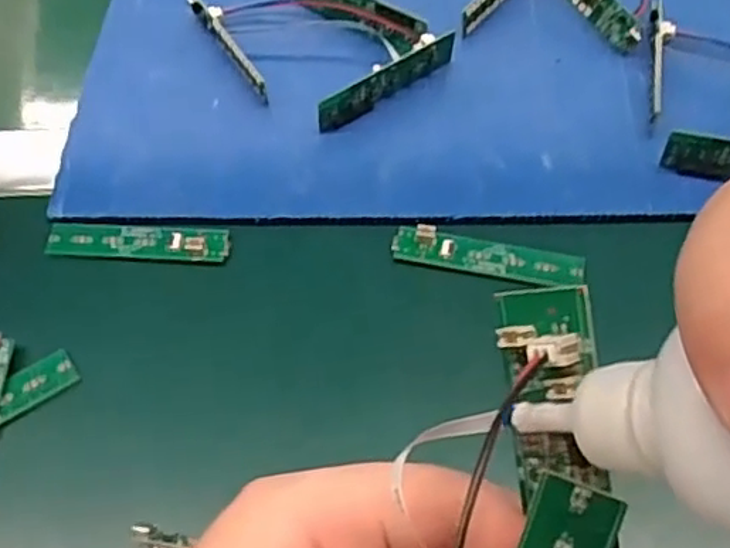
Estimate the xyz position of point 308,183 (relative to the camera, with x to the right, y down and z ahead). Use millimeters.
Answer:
(-27, -43, 389)

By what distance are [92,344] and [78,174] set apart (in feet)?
0.30

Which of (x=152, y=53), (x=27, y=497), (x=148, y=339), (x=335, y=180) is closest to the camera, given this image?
(x=27, y=497)

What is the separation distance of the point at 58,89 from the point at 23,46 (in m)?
0.04

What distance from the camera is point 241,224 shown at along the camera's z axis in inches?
14.90

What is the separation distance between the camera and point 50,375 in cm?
33.8

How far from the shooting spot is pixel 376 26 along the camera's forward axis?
435 mm

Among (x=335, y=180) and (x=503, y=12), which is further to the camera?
(x=503, y=12)

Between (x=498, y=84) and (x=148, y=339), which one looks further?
(x=498, y=84)

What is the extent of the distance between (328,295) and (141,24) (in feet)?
0.67

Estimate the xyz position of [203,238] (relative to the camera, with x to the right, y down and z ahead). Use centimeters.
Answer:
(-7.4, -1.6, 37.0)

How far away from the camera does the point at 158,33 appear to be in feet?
1.47

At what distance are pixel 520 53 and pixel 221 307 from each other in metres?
0.21

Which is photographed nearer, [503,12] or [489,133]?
[489,133]

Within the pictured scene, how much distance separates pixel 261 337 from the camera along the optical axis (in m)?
0.36

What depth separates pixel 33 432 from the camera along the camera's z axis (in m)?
0.33

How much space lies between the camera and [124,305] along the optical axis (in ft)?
1.18

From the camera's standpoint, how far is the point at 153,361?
349 millimetres

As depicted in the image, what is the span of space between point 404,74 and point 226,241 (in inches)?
4.94

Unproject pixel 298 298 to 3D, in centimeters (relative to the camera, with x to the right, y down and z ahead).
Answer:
(-3.0, 1.1, 36.4)

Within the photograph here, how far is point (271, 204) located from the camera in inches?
15.02

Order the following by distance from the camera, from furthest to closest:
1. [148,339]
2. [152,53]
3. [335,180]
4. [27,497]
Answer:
[152,53] > [335,180] > [148,339] > [27,497]
